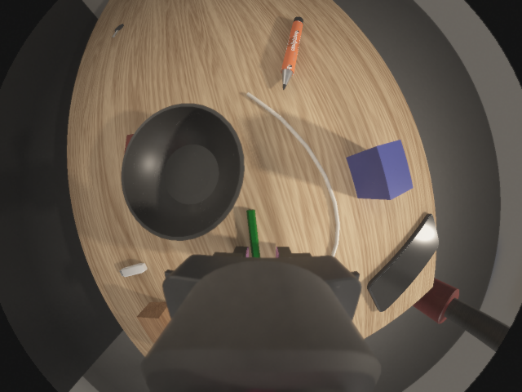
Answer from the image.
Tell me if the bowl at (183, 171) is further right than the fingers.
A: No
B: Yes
A
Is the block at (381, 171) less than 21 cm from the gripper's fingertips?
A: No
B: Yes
B
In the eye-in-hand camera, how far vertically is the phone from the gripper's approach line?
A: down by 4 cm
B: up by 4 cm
A
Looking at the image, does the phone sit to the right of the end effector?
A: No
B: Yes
B
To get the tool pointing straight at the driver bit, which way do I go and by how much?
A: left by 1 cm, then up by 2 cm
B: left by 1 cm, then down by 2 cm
A
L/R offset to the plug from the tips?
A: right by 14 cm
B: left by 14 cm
B
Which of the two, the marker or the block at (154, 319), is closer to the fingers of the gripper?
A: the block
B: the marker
A
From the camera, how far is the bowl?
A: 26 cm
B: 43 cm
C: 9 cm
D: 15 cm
D
